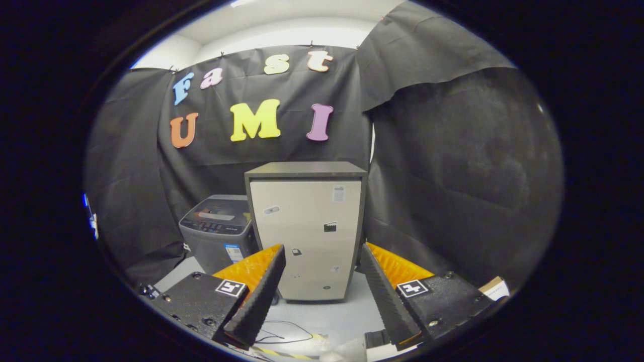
Q1. Give me the range from the camera to the point at (239,273).
A1. around 86 mm

Q2. What distance separates the cabinet located at (307,229) from the camera?
A2. around 508 mm

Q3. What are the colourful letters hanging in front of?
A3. A black curtain

Q4. How far would I have to move to get from the cabinet located at (307,229) to the point at (239,273) in a straight line?
A4. around 433 mm

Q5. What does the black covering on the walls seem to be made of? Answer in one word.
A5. Fabric

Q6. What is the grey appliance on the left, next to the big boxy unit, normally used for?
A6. Washing clothes

